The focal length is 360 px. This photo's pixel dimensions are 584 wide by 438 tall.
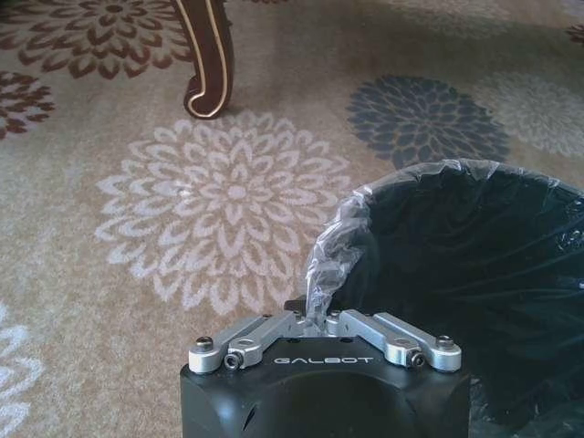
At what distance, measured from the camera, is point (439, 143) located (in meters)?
0.786

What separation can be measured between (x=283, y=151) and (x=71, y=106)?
42.8 centimetres

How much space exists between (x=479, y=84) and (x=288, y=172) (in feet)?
2.068

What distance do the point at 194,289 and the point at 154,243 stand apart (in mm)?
103

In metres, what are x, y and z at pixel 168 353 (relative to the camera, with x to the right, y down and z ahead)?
(-0.164, 0.170, 0.469)

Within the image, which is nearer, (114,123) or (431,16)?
(114,123)

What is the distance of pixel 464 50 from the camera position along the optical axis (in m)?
1.041

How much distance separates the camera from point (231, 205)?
2.031 feet

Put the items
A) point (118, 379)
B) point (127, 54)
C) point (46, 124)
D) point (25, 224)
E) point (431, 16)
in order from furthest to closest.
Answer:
1. point (431, 16)
2. point (127, 54)
3. point (46, 124)
4. point (25, 224)
5. point (118, 379)

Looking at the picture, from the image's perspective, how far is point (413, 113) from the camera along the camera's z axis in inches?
32.87

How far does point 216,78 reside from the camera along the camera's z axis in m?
0.661

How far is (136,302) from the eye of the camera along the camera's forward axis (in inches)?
19.76

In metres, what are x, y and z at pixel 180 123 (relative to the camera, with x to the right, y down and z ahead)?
(-0.226, -0.200, 0.717)

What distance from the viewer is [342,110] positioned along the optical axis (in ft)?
2.648

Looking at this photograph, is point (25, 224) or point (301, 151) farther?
point (301, 151)

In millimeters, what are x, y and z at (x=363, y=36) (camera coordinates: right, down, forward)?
(198, -531, 1011)

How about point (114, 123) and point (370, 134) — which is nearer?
point (114, 123)

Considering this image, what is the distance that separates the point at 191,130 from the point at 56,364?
458 mm

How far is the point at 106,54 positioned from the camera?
81.1cm

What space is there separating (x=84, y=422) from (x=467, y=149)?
82.9cm

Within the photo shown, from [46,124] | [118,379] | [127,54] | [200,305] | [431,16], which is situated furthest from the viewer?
[431,16]

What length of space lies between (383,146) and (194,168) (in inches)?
15.27

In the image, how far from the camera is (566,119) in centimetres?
90.5
